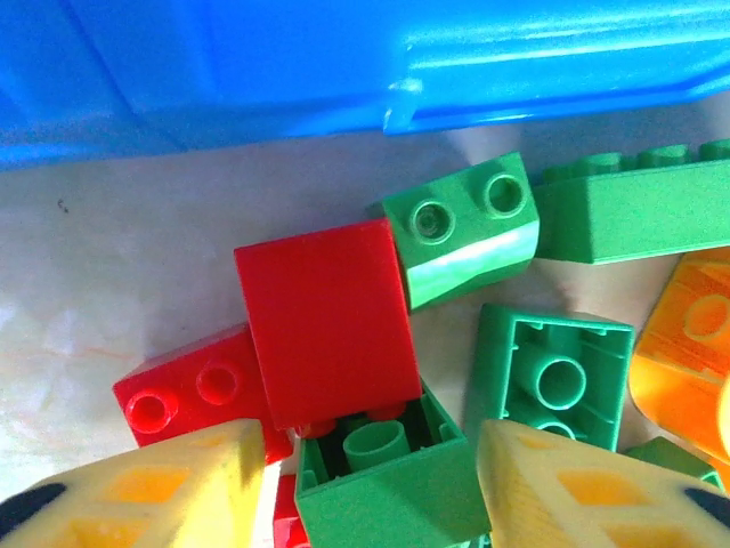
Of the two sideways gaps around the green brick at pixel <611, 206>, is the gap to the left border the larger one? Yes.
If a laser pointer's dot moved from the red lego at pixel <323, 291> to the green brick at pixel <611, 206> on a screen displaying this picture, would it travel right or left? Right.
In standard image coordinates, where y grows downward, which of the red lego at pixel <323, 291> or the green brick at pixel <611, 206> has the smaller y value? The green brick.
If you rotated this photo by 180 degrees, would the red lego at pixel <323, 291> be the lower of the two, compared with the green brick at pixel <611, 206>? No.
